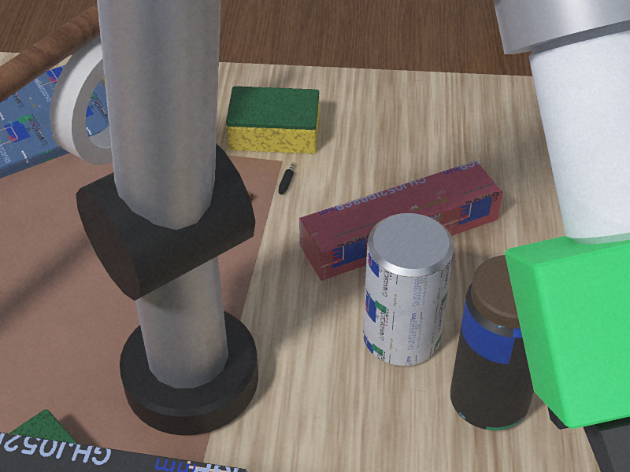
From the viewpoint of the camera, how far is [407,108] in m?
1.065

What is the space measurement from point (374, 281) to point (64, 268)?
0.303m

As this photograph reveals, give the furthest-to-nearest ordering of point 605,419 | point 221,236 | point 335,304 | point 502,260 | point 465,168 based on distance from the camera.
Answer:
point 465,168
point 335,304
point 502,260
point 221,236
point 605,419

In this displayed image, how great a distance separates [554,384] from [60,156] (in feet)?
2.469

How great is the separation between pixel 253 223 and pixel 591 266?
36.6cm

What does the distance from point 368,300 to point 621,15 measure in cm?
49.4

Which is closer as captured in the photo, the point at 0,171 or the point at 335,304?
the point at 335,304

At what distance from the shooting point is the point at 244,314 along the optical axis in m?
0.879

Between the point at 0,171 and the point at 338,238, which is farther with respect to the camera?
the point at 0,171

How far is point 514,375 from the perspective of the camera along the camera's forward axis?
0.738m

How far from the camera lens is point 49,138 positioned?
39.93 inches

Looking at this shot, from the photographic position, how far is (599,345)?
34.7cm

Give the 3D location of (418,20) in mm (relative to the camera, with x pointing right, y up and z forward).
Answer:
(228, 474, 2226)

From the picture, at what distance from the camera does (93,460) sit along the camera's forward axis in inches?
18.60

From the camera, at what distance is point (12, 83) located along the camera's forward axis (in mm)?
738

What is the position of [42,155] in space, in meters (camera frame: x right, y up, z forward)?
(-0.270, 0.080, 1.001)

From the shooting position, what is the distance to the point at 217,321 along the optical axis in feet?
2.461

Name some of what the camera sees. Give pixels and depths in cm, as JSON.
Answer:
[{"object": "plug", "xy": [286, 179], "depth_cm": 98.0}, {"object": "sponge", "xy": [273, 119], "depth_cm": 99.5}]
